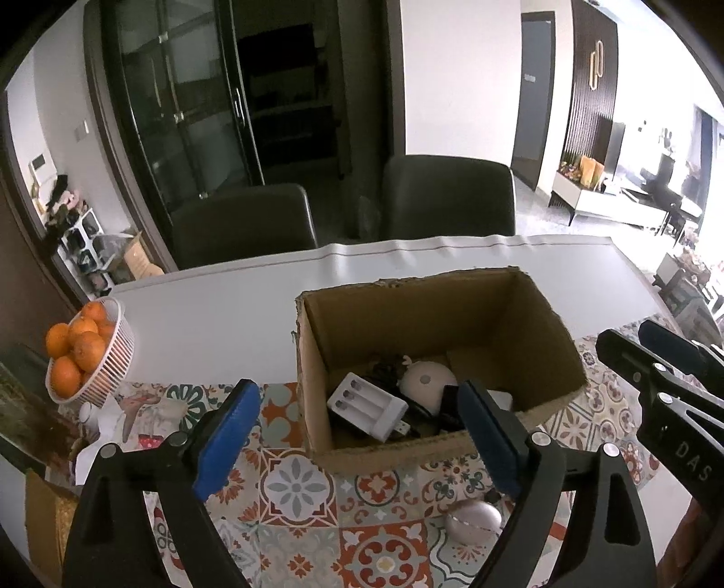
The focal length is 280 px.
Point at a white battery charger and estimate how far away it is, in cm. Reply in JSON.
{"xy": [367, 405], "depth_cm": 27.8}
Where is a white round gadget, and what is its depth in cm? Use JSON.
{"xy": [428, 382], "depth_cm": 30.4}
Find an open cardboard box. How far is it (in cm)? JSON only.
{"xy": [534, 317], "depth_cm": 24.8}
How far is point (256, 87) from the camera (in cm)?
196.7
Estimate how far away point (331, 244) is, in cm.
55.5
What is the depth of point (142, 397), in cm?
29.3
